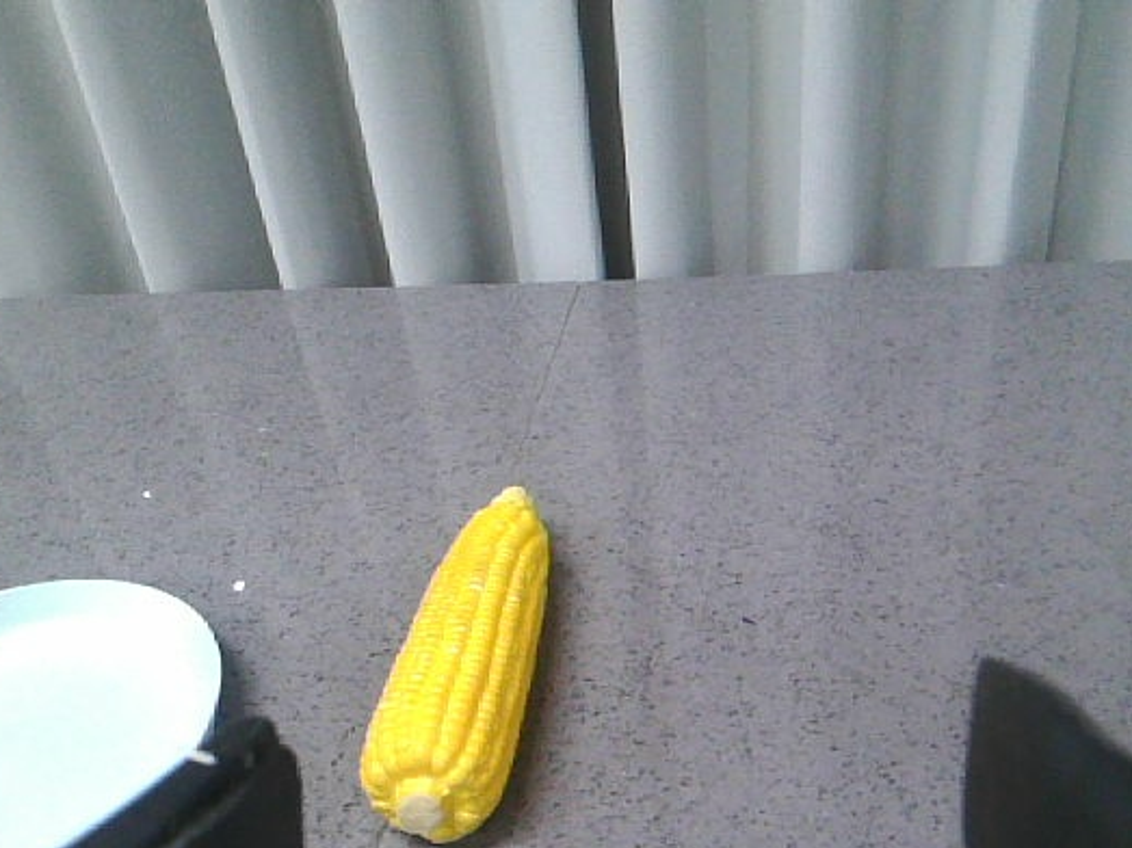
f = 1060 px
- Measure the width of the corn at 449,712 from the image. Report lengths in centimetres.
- 4.7 centimetres
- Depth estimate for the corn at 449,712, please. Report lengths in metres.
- 0.347 metres
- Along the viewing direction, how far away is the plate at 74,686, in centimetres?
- 43.6 centimetres
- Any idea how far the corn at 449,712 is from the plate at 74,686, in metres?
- 0.188 metres
